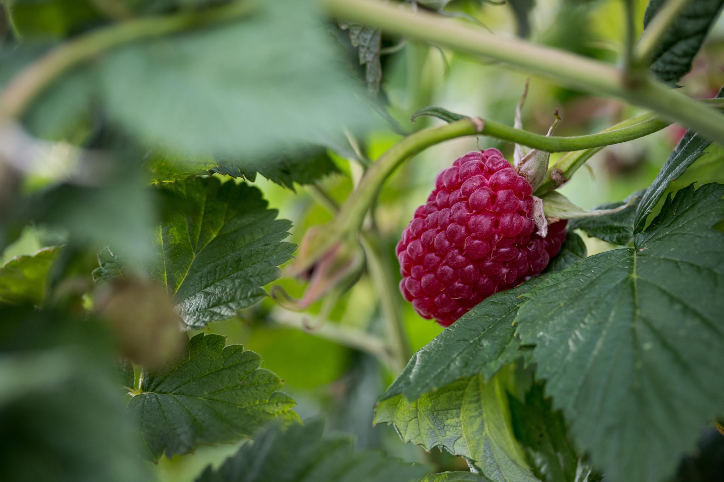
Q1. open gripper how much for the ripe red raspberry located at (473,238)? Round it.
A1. 0.02 metres

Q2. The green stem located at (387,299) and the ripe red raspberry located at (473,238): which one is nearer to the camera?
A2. the ripe red raspberry

